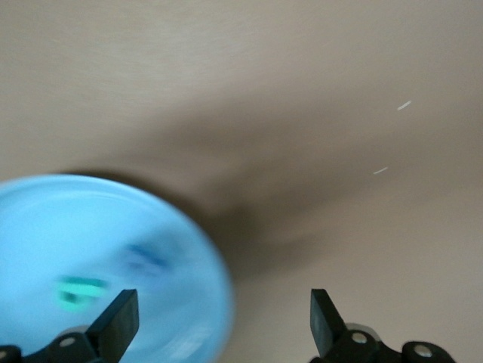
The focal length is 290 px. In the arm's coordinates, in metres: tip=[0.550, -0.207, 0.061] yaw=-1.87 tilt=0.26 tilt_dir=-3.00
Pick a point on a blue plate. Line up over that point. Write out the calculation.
Blue plate: at (83, 238)
Where the gripper would land: (220, 237)
Offset right in the image ≈ -0.097 m
Offset up in the image ≈ 0.011 m
Image right, in the arm's axes = (cos(yaw), sin(yaw)) = (cos(-1.87), sin(-1.87)) = (-0.295, -0.956)
Image up, in the arm's axes = (-sin(yaw), cos(yaw)) = (0.956, -0.295)
Move = offset right × image right + offset up × image up = -0.097 × (-0.295, -0.956) + 0.011 × (0.956, -0.295) = (0.039, 0.089) m
Goal = tip + move = (0.550, -0.207) + (0.039, 0.089) = (0.589, -0.118) m
Length of the move = √(0.039² + 0.089²) = 0.097 m
Already lined up (within 0.02 m)? 0.097 ≥ 0.02, so no
